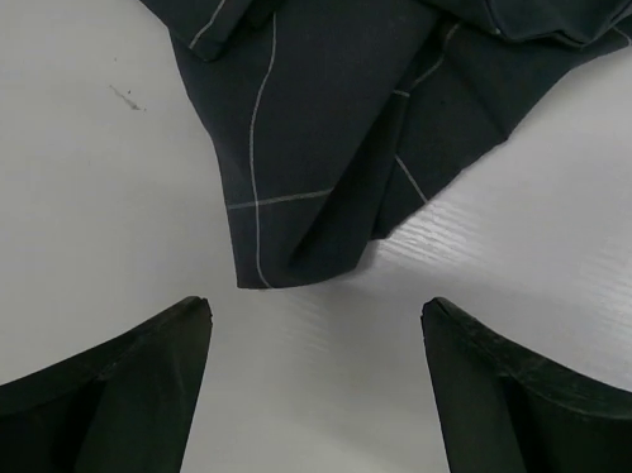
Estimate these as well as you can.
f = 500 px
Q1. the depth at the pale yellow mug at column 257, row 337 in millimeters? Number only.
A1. not in view

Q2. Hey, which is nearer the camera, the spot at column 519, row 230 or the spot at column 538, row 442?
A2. spot at column 538, row 442

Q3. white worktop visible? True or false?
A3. true

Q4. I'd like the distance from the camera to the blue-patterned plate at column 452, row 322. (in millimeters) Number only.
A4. blue-patterned plate not found

